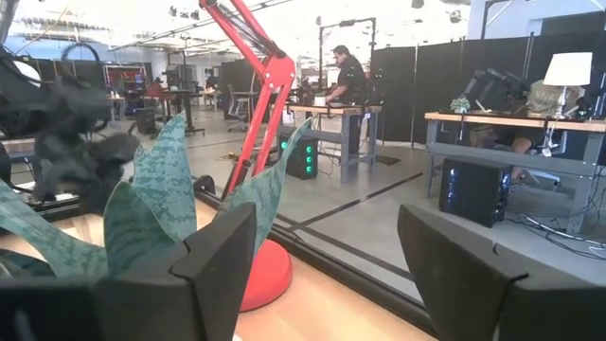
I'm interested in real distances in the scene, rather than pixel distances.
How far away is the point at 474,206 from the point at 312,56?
10.301 feet

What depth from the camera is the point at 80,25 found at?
4.03 meters

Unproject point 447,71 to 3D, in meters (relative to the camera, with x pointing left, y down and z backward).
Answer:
(-1.801, -1.221, -3.780)

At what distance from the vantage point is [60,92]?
425 millimetres

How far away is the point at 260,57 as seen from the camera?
0.42m

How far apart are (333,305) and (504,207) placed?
263.1 cm

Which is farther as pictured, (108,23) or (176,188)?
(108,23)

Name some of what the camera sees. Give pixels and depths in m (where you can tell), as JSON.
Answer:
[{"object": "white-potted plant", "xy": [151, 208]}, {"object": "person", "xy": [345, 71], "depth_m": 3.496}]

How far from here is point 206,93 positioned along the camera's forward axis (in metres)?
4.75

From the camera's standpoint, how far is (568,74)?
83.62 inches

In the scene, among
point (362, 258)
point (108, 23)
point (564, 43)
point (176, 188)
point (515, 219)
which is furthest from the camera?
point (108, 23)

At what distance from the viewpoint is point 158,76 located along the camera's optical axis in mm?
4518

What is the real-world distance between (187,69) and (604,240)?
5035 mm

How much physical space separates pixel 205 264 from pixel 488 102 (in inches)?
135.14

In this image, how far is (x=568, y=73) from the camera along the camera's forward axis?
212.6 centimetres

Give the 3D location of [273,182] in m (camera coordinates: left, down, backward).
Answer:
(0.016, 0.007, -0.172)

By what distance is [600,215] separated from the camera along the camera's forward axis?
2490 mm

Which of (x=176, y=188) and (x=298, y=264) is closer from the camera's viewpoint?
(x=176, y=188)
